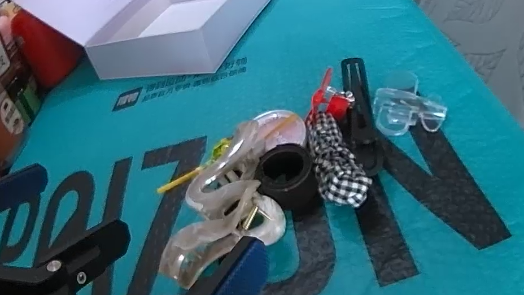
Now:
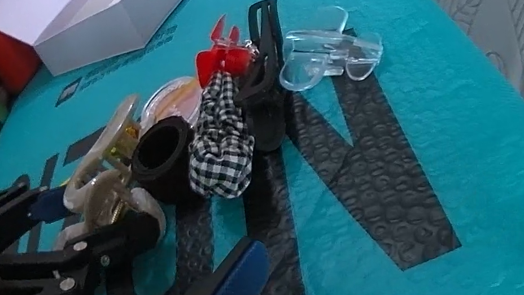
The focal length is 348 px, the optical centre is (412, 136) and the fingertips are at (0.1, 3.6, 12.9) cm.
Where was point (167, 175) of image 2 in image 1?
[296, 188]
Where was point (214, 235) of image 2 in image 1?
[332, 233]
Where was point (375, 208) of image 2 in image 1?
[455, 215]
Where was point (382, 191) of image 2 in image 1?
[458, 205]
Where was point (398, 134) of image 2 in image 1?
[463, 169]
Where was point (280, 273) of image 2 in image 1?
[395, 256]
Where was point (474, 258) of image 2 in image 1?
[519, 243]
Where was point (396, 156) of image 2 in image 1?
[464, 184]
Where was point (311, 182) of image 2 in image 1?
[407, 198]
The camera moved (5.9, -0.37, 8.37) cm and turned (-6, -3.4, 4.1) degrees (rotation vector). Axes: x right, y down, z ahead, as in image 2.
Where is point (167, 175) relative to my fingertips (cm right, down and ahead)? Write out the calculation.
In image 1: (296, 188)
Lens distortion: too large to triangulate
Depth ≈ 13.8 cm
Right of the camera ≈ -11.9 cm
Down from the camera ≈ 1.9 cm
Offset = (right, down, depth) − fingertips = (-11.9, 1.9, 13.8) − (0.1, 3.6, 12.9) = (-12.0, -1.7, 0.9) cm
Between the fingers? no
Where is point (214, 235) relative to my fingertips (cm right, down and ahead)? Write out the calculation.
In image 1: (332, 233)
Lens distortion: too large to triangulate
Depth ≈ 14.1 cm
Right of the camera ≈ -9.3 cm
Down from the camera ≈ 4.7 cm
Offset = (right, down, depth) − fingertips = (-9.3, 4.7, 14.1) − (0.1, 3.6, 12.9) = (-9.4, 1.1, 1.2) cm
Between the fingers? no
